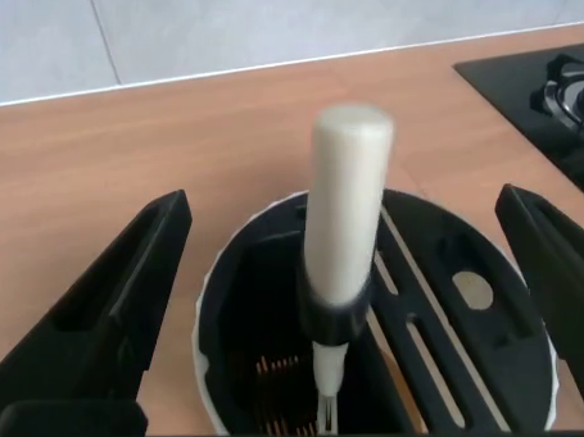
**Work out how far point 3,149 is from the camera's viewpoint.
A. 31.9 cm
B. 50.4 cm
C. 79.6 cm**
B

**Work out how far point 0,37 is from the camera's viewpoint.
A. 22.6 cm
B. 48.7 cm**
B

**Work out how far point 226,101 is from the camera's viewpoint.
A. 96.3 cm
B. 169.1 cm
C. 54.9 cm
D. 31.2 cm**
C

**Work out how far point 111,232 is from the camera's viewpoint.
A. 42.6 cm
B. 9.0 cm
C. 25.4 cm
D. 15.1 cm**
A

